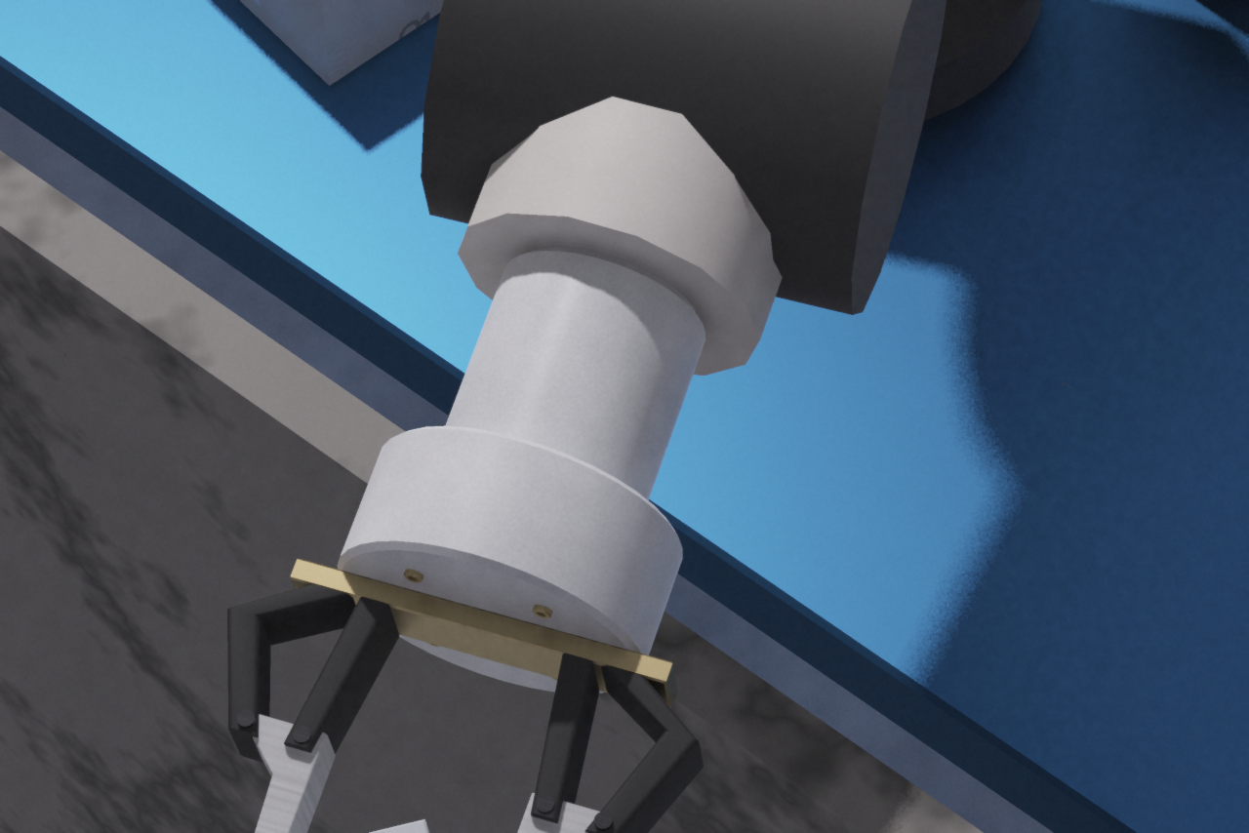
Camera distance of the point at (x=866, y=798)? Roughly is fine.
approx. 118 centimeters
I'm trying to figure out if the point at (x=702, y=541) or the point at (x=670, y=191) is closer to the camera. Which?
the point at (x=670, y=191)
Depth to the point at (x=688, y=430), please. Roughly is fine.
approx. 139 centimeters
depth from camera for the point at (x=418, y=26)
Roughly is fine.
approx. 148 centimeters
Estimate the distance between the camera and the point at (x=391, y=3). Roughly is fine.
approx. 146 centimeters
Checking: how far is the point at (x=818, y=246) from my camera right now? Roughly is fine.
approx. 114 centimeters
